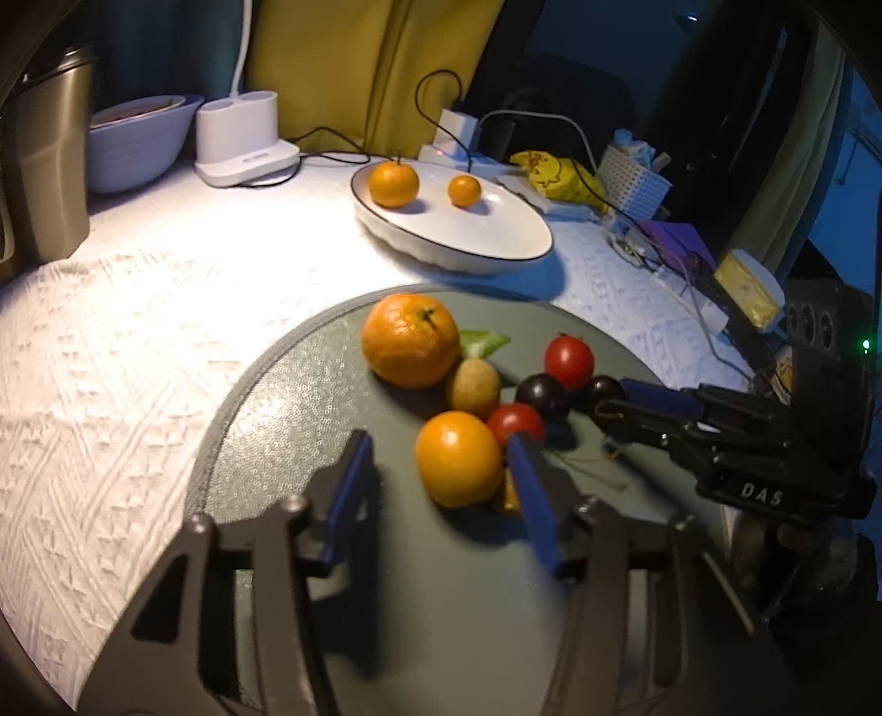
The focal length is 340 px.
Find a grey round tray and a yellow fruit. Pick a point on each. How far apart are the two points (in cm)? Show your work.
Grey round tray: pixel (442, 617), depth: about 9.5 cm
Yellow fruit: pixel (457, 451), depth: about 11.1 cm
Offset across the image: about 6.2 cm
Depth offset = 11.1 - 9.5 = 1.6 cm
Straight-line distance = sqrt(offset across the image^2 + depth offset^2) = sqrt(6.2^2 + 1.6^2) = 6.4 cm
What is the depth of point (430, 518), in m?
0.121
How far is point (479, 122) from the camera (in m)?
0.372
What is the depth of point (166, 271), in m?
0.156
